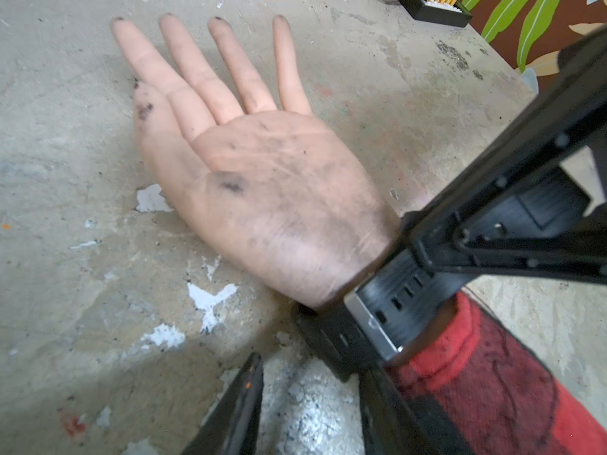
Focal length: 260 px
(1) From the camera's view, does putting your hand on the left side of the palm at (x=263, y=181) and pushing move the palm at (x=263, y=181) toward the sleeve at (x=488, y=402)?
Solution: yes
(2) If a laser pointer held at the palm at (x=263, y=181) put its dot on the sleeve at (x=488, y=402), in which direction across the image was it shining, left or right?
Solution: right
